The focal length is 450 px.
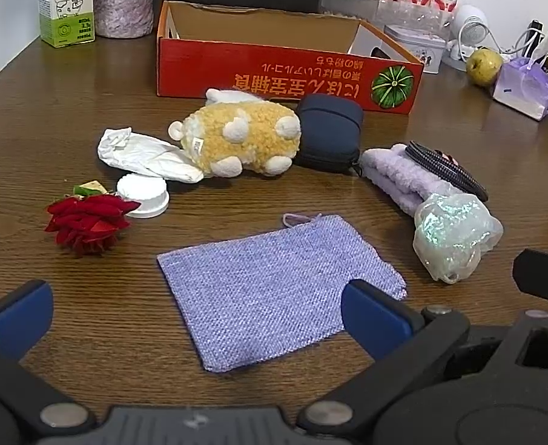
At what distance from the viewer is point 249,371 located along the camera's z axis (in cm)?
23.6

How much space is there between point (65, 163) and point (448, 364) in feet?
1.17

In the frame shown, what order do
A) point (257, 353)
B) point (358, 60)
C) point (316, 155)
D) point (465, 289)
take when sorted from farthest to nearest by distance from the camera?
point (358, 60) → point (316, 155) → point (465, 289) → point (257, 353)

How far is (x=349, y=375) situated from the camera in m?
0.24

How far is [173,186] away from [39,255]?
124 mm

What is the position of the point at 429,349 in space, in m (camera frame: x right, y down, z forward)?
(0.031, 0.026, 0.084)

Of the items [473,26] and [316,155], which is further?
[473,26]

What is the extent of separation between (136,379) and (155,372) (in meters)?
0.01

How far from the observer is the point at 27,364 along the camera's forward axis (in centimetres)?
20.7

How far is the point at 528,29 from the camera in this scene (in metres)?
0.85

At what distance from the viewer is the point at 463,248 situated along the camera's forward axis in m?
0.29

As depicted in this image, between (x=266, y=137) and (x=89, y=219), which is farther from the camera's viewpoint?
(x=266, y=137)

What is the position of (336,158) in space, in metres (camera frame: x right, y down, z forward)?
(0.056, -0.056, 0.399)

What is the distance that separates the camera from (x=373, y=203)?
383 millimetres

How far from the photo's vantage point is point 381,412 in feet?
0.22

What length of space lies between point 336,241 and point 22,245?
0.22m

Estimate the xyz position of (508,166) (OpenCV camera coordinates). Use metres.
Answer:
(0.290, -0.060, 0.496)

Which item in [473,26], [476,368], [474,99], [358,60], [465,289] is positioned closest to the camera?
[476,368]

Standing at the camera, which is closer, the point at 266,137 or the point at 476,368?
the point at 476,368

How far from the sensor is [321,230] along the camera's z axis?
0.33 meters

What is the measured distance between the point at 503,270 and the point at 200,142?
26.5cm

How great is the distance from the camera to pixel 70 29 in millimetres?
597

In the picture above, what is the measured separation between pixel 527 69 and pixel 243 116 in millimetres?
574
